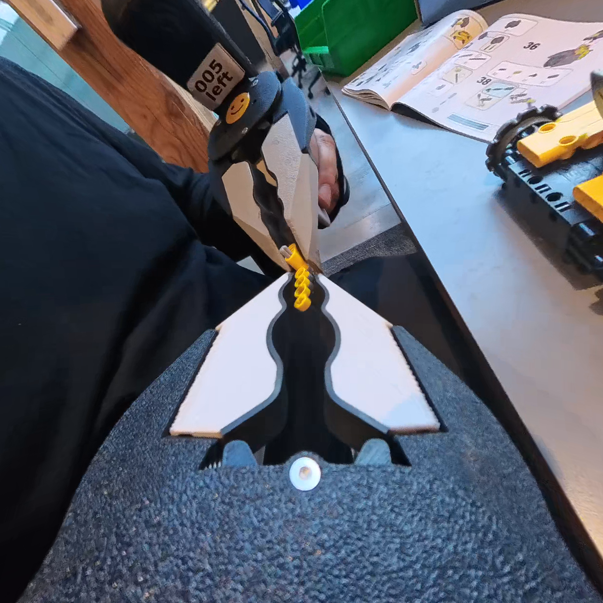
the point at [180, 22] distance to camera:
155 millimeters
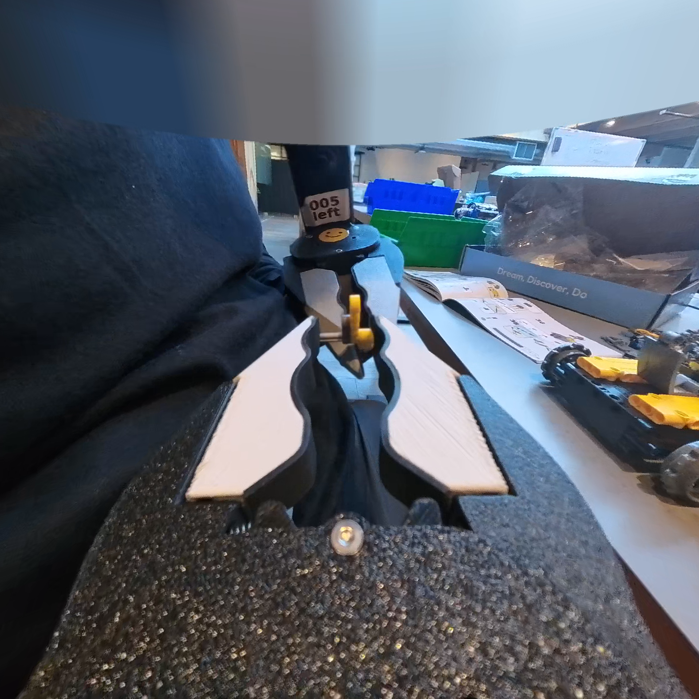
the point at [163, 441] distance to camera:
120 millimeters
